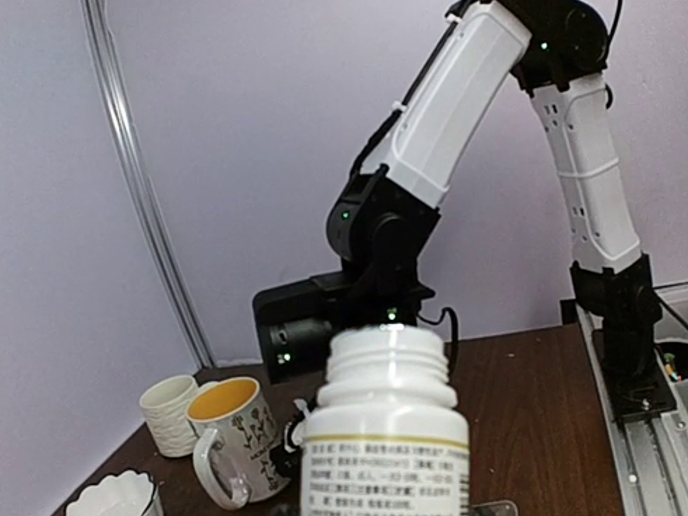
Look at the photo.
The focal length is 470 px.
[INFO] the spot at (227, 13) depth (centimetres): 73.5
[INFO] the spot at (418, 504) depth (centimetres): 7.0
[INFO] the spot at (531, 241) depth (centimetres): 68.4
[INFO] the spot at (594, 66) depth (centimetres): 34.8
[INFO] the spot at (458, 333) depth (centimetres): 75.7
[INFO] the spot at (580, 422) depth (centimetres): 43.0
